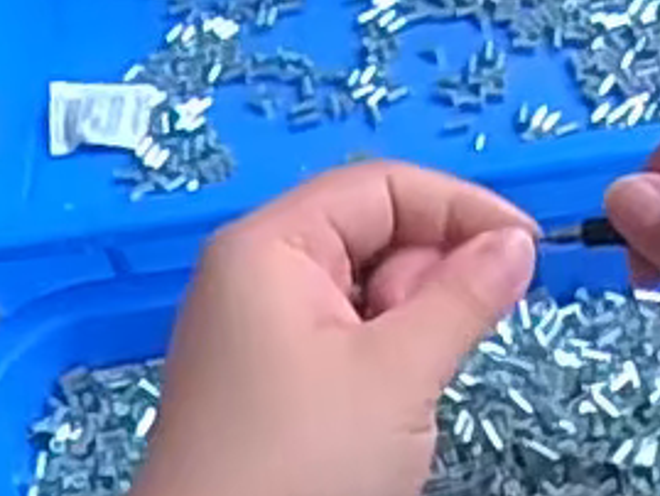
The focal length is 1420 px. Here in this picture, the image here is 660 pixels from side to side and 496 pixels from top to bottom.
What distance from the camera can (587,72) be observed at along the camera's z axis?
0.522 meters

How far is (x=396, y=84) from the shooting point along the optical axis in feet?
1.754

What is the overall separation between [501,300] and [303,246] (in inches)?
1.82

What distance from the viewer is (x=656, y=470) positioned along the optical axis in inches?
16.21

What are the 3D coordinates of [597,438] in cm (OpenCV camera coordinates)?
(7.8, 5.6, 41.6)

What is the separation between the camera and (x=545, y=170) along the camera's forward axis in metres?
0.499

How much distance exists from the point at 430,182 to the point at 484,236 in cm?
1.8

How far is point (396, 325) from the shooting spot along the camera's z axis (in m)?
0.297

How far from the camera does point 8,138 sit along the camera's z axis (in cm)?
54.4

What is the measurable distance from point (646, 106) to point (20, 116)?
235 mm

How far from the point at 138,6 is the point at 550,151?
186 mm

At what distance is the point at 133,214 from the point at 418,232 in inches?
7.93

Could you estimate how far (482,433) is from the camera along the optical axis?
0.415m

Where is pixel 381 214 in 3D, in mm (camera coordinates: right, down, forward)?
(12, -8, 326)

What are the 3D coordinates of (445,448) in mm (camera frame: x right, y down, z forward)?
(34, 58, 415)

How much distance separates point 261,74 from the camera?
21.62 inches

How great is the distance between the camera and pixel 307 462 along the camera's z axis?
287 mm

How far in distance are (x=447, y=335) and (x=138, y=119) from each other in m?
0.268
